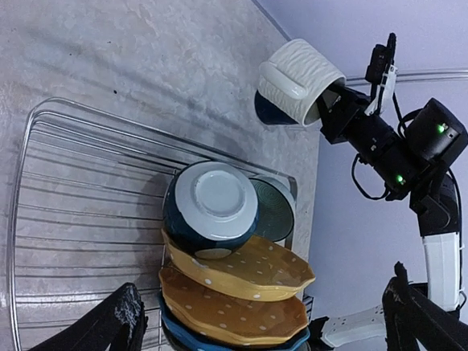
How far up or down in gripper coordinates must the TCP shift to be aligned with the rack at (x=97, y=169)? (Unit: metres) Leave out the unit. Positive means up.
-0.051
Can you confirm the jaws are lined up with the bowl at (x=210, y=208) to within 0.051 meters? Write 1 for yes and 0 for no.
0
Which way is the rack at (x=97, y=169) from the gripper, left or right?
left
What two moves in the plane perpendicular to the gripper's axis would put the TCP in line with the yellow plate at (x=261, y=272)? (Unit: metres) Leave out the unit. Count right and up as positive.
[0.004, -0.177]
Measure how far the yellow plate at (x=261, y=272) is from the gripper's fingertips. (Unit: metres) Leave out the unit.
0.244
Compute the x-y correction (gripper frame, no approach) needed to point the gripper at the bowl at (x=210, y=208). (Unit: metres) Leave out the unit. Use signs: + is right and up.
[-0.048, -0.081]
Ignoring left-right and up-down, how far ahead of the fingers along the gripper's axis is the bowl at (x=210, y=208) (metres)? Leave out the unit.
0.168
